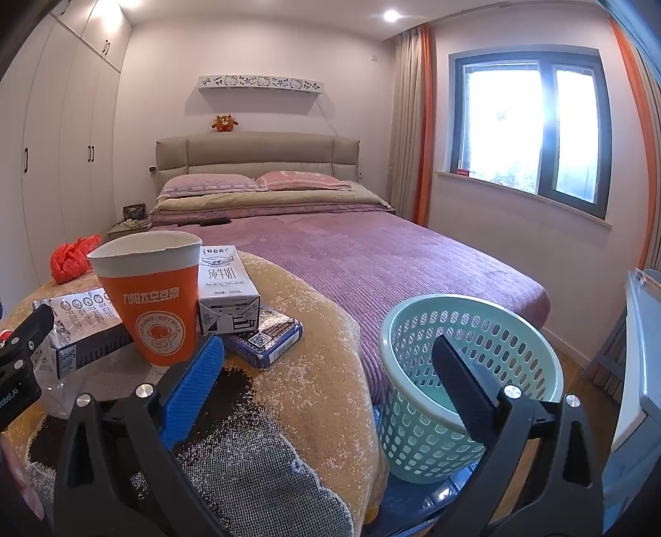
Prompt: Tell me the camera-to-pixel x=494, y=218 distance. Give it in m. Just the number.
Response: 1.67

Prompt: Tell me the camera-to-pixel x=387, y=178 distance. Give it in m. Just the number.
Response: 2.74

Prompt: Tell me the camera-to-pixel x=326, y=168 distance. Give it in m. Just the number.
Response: 2.28

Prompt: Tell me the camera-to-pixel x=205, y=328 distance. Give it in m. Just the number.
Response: 0.19

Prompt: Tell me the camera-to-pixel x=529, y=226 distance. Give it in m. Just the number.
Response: 1.40

